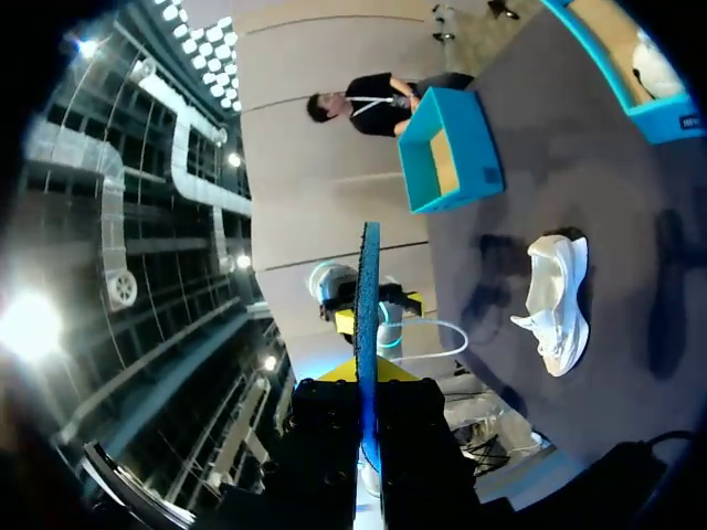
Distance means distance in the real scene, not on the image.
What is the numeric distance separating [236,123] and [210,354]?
5.90 m

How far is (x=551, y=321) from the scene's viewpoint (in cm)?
28.6

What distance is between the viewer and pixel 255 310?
6.04 m

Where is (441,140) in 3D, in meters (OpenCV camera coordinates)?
(0.260, -0.474, 0.720)

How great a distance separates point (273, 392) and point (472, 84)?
7.99 m

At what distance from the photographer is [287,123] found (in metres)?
1.57

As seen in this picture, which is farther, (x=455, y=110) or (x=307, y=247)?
(x=307, y=247)

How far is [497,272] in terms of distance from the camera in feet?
1.94

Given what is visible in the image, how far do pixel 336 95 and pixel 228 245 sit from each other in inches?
229.70

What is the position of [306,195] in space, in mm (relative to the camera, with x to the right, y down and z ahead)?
(-525, -632, 1825)

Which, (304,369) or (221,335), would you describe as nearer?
(304,369)

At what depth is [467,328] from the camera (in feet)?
2.69

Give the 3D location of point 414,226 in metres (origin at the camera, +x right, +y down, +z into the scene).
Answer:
(0.374, -0.368, 1.871)

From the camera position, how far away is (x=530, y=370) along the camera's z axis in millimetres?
464

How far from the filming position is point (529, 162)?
376 mm

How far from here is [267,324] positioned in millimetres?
6232

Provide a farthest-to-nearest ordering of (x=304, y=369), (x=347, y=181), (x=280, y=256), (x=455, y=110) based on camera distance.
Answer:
(x=304, y=369) > (x=347, y=181) > (x=280, y=256) > (x=455, y=110)

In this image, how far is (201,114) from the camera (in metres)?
3.77

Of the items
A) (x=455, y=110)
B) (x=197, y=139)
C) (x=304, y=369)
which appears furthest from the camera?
(x=197, y=139)

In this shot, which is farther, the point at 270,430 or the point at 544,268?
the point at 270,430

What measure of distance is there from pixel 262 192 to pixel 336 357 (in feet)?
5.49

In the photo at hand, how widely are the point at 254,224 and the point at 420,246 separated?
1.39 m

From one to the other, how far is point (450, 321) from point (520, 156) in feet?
2.50
